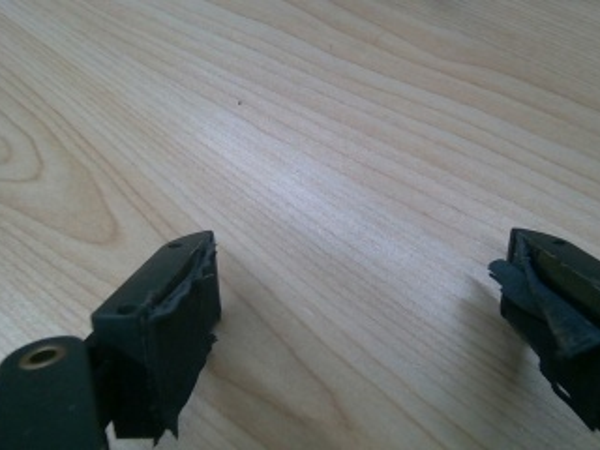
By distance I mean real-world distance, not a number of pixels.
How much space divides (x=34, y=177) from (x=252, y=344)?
0.088 meters

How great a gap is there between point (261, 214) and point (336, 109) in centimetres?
4.8

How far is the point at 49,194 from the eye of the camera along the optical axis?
0.127 meters

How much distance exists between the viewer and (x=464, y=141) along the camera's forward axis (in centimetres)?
13.1

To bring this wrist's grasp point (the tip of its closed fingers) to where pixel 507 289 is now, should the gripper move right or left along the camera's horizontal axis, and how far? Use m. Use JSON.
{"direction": "right", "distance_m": 0.026}

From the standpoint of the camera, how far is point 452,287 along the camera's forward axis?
10.6 centimetres

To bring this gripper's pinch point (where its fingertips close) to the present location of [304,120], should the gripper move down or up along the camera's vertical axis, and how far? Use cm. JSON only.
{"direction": "up", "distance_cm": 4.2}

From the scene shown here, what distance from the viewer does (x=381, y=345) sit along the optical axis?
9.9 centimetres

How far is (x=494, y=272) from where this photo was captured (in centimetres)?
10.1

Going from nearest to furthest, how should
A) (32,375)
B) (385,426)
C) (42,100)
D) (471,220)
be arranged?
(32,375) → (385,426) → (471,220) → (42,100)

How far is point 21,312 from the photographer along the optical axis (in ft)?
0.356

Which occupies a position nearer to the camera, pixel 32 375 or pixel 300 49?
pixel 32 375

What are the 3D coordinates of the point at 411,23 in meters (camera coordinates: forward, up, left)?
(0.162, 0.082, -0.045)

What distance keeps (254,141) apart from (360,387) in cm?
8.2

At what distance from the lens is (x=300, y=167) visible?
12.8 cm

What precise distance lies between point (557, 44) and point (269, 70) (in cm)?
11.3

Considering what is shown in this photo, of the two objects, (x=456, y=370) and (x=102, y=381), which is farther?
(x=456, y=370)

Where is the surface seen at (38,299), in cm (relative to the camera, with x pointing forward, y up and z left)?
(11.0, -1.9, 6.8)

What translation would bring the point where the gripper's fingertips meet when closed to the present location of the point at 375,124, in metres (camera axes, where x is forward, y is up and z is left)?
(0.025, 0.040, -0.009)

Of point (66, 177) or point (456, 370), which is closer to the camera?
point (456, 370)

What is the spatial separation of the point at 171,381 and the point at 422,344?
60mm

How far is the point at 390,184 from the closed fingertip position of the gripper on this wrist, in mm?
25

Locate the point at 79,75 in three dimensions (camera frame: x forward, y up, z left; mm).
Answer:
(155, 55, 81)

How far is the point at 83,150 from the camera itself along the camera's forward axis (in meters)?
0.136

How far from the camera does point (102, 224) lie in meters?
0.121

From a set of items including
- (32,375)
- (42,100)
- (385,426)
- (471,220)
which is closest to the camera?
(32,375)

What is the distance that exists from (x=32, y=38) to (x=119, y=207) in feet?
0.316
